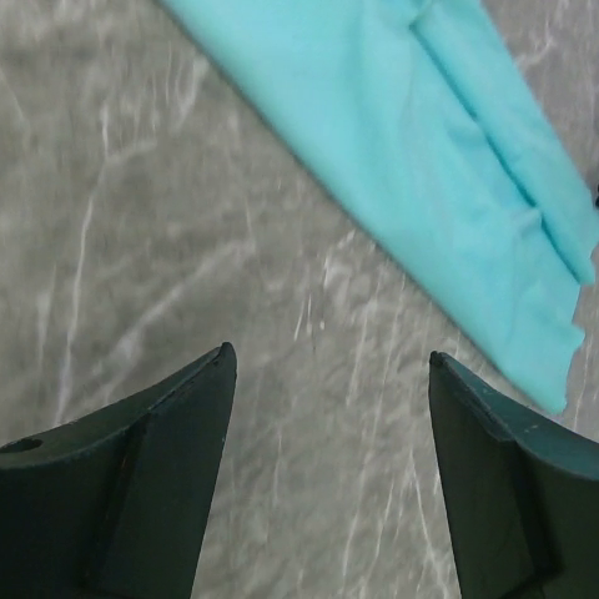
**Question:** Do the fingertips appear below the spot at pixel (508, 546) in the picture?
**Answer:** no

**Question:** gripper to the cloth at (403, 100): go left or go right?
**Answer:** right

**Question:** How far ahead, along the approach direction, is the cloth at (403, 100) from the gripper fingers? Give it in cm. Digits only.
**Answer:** 26.4

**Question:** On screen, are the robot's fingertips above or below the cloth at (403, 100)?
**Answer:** below

